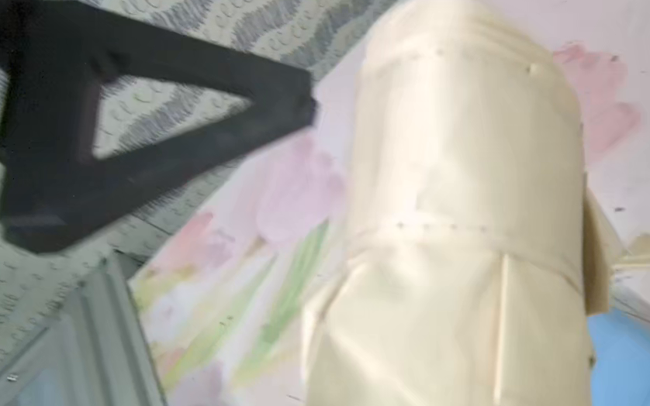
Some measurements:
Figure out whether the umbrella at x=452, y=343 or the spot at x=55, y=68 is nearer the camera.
the umbrella at x=452, y=343
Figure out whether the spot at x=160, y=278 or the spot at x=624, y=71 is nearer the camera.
the spot at x=624, y=71
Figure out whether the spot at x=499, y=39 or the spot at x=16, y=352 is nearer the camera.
the spot at x=499, y=39
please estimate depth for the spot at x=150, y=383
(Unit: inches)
19.5 in
